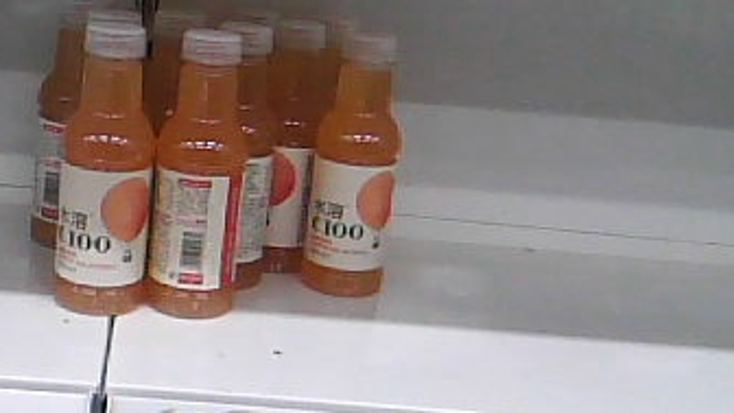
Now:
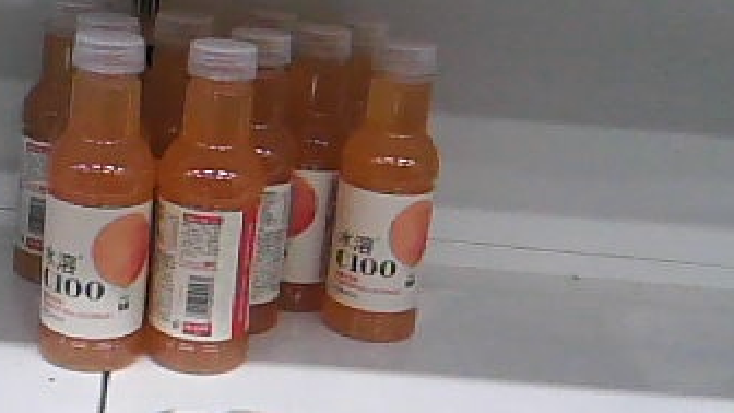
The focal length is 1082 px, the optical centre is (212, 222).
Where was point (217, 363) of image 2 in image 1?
[207, 310]
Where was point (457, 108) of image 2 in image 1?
[415, 95]
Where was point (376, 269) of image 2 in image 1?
[346, 232]
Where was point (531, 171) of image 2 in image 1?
[489, 154]
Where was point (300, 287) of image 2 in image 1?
[281, 250]
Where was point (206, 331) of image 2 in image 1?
[198, 280]
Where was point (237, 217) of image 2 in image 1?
[224, 181]
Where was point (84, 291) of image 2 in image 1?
[93, 245]
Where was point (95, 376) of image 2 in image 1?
[102, 319]
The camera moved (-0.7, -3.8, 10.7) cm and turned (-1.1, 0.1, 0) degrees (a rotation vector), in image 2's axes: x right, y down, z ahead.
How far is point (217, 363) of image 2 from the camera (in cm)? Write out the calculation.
Same point in image 1: (207, 310)
Lens distortion: small
Corrected for the turn = (207, 310) rotated by (1.1, -0.1, 0) degrees = (205, 289)
Disparity in y = 289 - 363 = -74 px
Pixels from centre = 289 - 222 = 67 px
Depth = (focal length · move down - pixels from centre · move ahead) / disparity = (1082 · (-3.8) - 67 · 10.7) / (-74) = (-4111.6 - 716.9) / (-74) = -4828.5 / (-74) = 65.2 cm
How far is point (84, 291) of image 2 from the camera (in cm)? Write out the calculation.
Same point in image 1: (93, 245)
Lens distortion: small
Corrected for the turn = (93, 245) rotated by (1.1, -0.1, 0) degrees = (91, 224)
Disparity in y = 224 - 291 = -67 px
Pixels from centre = 224 - 222 = 2 px
Depth = (focal length · move down - pixels from centre · move ahead) / disparity = (1082 · (-3.8) - 2 · 10.7) / (-67) = (-4111.6 - 21.4) / (-67) = -4133 / (-67) = 61.7 cm
